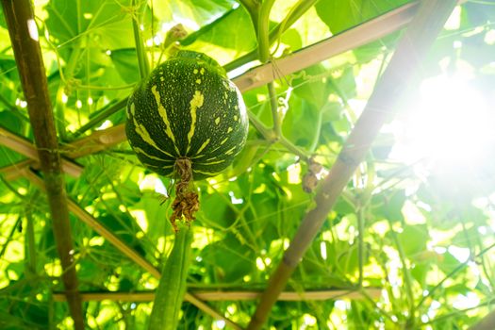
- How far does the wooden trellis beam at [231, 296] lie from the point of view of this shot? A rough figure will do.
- around 1.8 m
